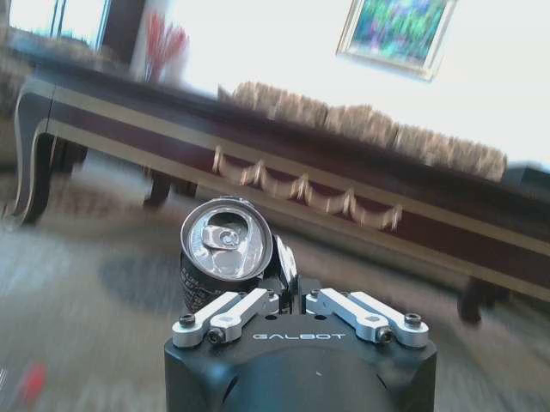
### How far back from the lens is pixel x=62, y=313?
roughly 25.7 in

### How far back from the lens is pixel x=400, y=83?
roughly 99.4 in

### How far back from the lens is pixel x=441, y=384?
roughly 32.2 in

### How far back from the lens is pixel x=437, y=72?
roughly 96.9 in

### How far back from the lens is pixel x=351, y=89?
roughly 102.5 in

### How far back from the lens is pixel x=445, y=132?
roughly 97.7 in

